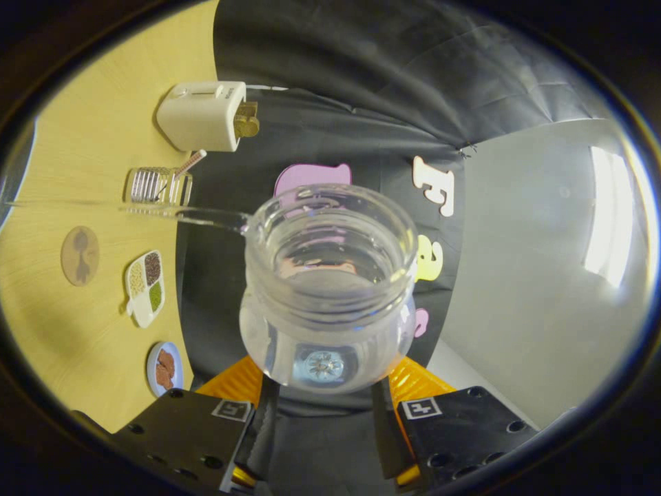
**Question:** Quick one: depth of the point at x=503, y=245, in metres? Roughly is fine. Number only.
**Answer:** 1.2

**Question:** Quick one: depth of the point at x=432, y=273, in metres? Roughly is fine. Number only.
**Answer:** 1.0

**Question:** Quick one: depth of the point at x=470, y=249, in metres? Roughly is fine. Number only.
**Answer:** 1.5

